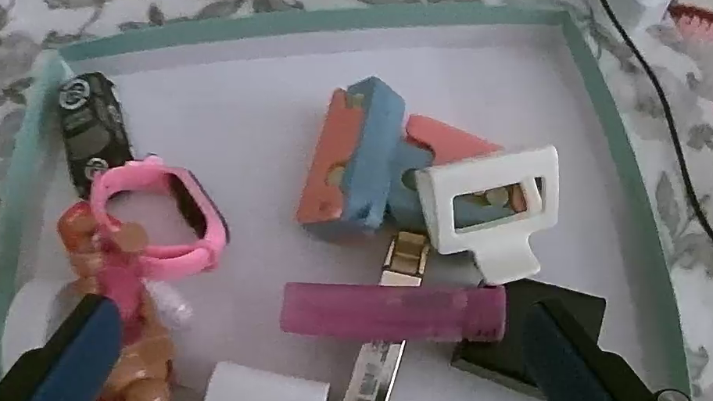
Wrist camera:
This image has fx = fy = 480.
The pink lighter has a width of 2 centimetres.
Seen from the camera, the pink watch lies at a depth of 21 centimetres.
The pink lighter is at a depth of 16 centimetres.
